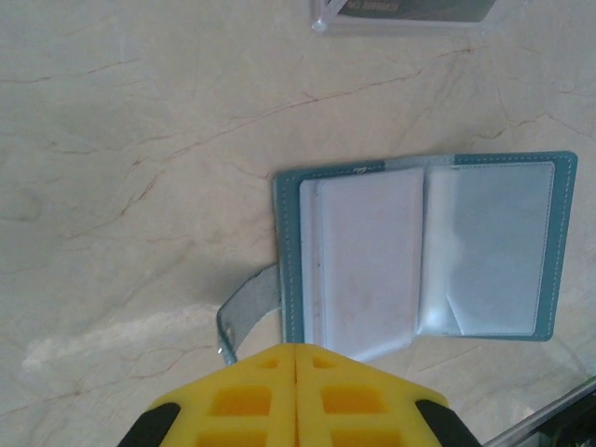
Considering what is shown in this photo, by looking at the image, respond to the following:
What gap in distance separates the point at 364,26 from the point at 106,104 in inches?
4.36

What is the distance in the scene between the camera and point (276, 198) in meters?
0.153

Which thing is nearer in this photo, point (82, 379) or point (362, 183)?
point (82, 379)

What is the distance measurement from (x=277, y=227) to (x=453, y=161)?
9.9 centimetres

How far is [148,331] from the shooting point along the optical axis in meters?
0.143

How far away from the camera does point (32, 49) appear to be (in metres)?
0.109

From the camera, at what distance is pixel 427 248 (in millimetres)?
192

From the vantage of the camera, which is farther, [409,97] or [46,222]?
[409,97]

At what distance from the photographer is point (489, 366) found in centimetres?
26.2

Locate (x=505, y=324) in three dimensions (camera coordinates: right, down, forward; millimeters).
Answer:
(118, 55, 201)

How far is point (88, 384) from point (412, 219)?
0.514 ft

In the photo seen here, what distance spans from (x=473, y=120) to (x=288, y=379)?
18.7cm

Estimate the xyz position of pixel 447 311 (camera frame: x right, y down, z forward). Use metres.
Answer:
(0.085, 0.048, 0.199)

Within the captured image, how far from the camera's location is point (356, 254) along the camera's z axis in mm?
170

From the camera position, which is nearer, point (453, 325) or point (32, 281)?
point (32, 281)

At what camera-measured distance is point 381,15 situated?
0.160 meters

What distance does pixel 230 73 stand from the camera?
0.137 meters

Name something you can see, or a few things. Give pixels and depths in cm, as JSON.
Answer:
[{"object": "opened card holder", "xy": [419, 251], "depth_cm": 18.9}]
